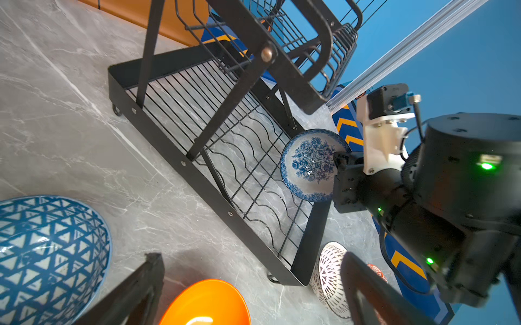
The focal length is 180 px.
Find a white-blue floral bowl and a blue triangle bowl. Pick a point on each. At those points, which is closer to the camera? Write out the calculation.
White-blue floral bowl: at (310, 166), depth ≈ 33.1 cm
Blue triangle bowl: at (48, 253), depth ≈ 19.0 cm
Depths: 19.0 < 33.1
Answer: blue triangle bowl
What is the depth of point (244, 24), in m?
0.125
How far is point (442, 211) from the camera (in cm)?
13.4
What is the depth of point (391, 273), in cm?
53.5
